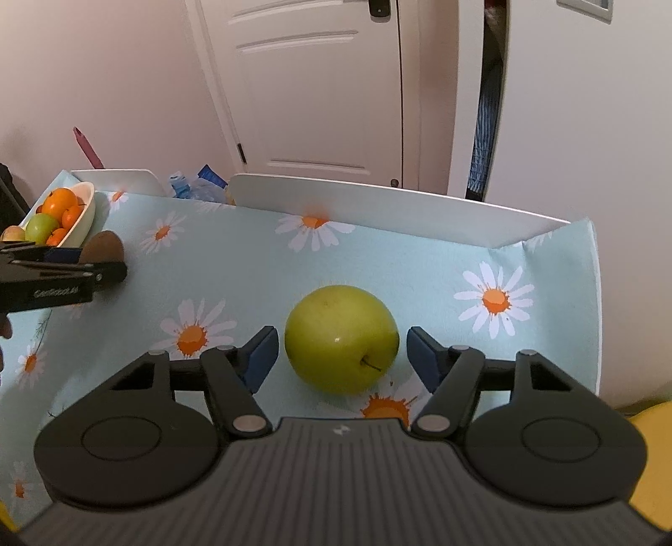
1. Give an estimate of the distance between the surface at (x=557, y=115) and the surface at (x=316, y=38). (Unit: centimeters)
~97.7 centimeters
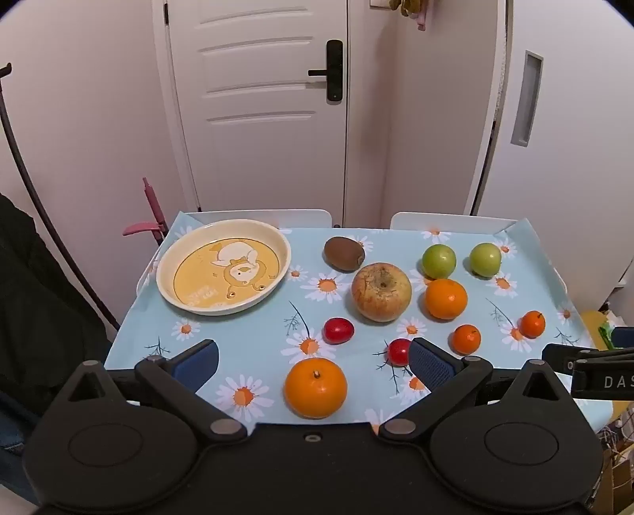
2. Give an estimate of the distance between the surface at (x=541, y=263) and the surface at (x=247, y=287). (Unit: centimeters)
~49.1 centimeters
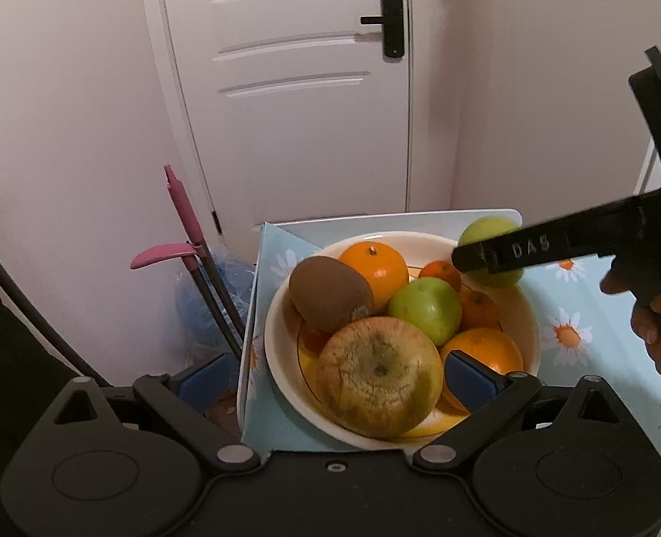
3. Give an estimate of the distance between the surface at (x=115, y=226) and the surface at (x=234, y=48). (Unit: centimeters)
~65.5 centimeters
